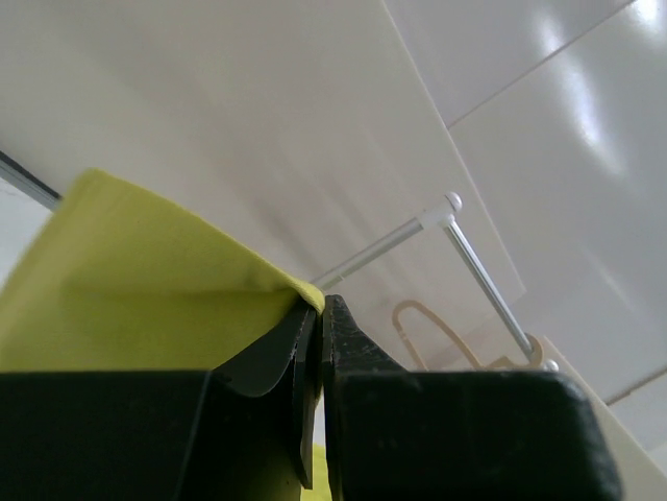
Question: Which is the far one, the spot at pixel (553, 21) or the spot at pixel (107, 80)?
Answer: The spot at pixel (553, 21).

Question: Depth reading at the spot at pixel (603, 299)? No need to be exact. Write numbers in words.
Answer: One hundred fourteen centimetres.

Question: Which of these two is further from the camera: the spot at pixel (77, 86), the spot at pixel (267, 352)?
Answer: The spot at pixel (77, 86).

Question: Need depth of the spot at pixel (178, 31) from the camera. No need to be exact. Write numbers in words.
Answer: Fifty-four centimetres.

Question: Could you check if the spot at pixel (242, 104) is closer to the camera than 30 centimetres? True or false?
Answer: False.

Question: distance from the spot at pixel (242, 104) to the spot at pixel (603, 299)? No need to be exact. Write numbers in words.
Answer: One hundred nine centimetres.

